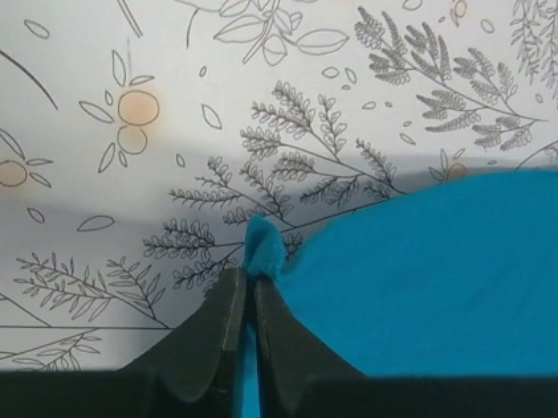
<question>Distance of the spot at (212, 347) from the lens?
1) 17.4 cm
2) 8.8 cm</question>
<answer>2</answer>
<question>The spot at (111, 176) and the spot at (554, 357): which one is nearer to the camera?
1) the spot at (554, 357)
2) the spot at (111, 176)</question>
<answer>2</answer>
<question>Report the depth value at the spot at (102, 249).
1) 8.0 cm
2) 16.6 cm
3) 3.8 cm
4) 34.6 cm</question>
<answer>2</answer>
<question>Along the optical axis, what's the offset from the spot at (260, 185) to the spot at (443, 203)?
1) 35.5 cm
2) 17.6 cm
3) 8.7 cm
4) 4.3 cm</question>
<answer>4</answer>
